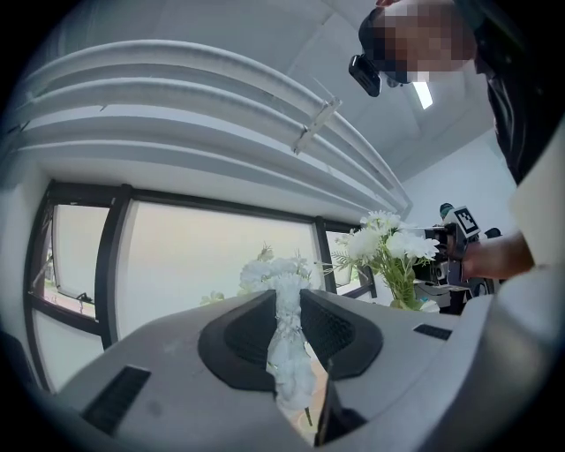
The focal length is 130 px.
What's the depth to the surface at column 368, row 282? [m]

Depth: 1.246m.

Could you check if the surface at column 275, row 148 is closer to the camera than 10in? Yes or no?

no

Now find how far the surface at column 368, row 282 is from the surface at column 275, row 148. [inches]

The distance is about 61.0in.

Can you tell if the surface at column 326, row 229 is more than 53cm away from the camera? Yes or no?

yes

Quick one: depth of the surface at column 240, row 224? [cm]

Its depth is about 96.3cm.

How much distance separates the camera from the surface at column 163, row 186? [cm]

About 65.5cm from the camera.

